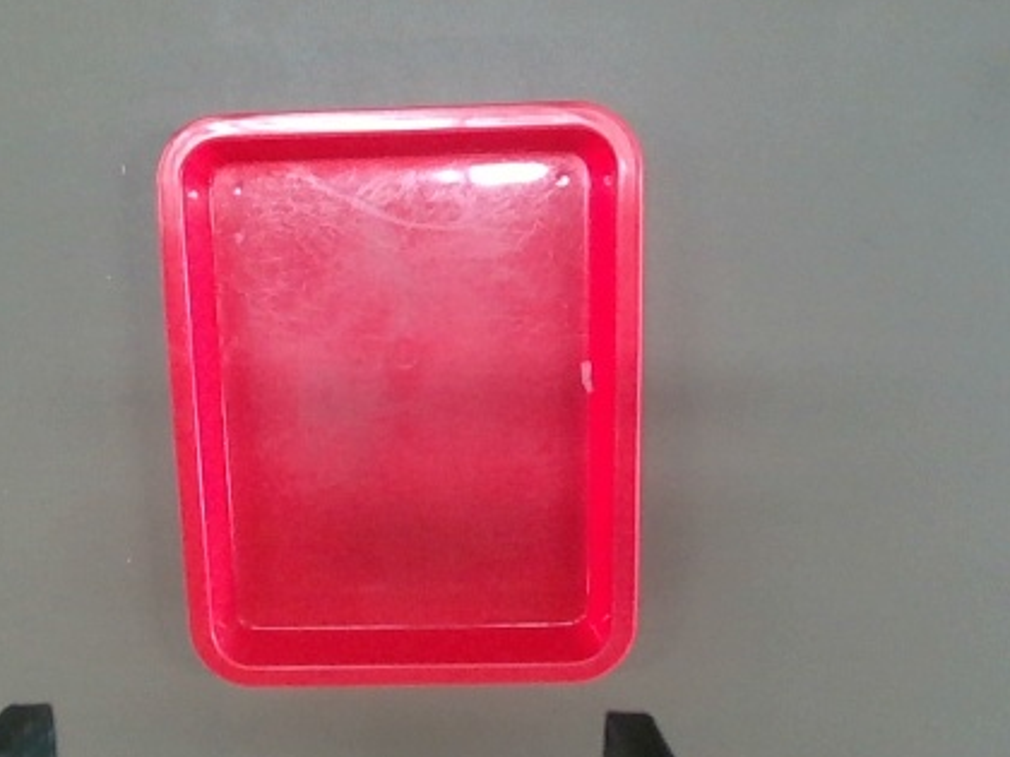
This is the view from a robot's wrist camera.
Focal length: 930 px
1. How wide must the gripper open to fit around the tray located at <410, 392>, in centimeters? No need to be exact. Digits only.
27
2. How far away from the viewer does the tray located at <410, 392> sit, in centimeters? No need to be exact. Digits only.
56
